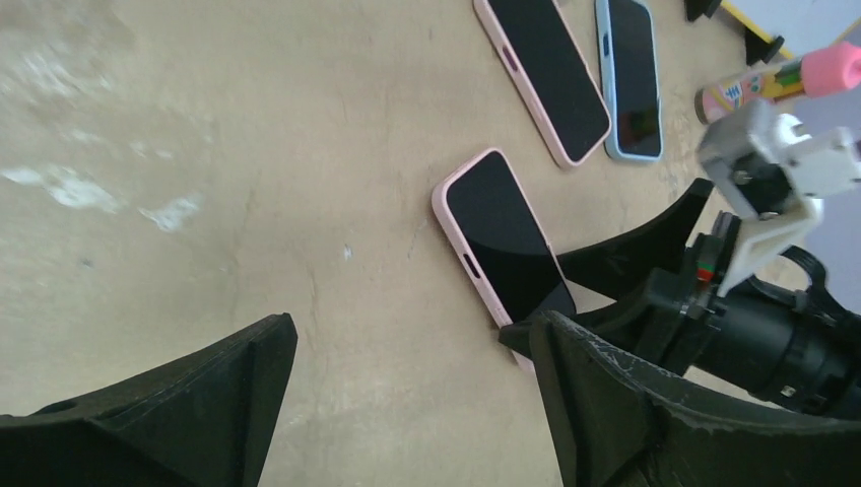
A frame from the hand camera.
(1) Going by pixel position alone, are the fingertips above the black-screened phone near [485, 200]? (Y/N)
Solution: N.
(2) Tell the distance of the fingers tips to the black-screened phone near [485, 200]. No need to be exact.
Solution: It's 0.15 meters.
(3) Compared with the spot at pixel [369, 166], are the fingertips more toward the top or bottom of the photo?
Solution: The fingertips are closer to the bottom edge than the spot at pixel [369, 166].
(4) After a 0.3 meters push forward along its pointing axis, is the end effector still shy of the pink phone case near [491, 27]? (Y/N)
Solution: N
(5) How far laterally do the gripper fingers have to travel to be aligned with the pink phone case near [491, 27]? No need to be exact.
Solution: That's 0.05 meters right.
